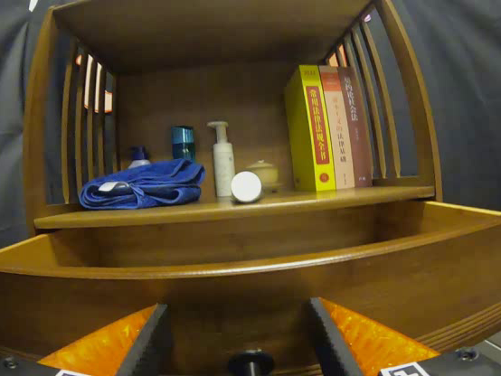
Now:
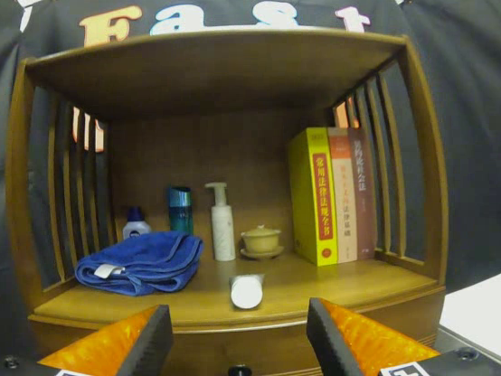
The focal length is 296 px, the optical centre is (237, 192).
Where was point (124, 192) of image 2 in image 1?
[130, 137]
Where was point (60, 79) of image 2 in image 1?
[78, 22]
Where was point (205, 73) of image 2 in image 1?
[207, 19]
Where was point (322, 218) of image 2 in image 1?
[318, 143]
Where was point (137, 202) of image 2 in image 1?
[143, 143]
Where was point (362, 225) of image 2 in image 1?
[357, 153]
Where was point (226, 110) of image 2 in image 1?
[226, 61]
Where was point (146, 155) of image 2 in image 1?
[152, 102]
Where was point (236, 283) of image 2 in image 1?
[236, 180]
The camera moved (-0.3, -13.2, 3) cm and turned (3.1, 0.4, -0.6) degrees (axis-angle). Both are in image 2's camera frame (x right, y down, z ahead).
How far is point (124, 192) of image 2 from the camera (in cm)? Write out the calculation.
Same point in image 1: (130, 137)
Lens distortion: too large to triangulate
Depth by eye: about 71.2 cm
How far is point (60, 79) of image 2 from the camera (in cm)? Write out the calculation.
Same point in image 1: (78, 22)
Lens distortion: too large to triangulate
Depth by eye: about 41.7 cm
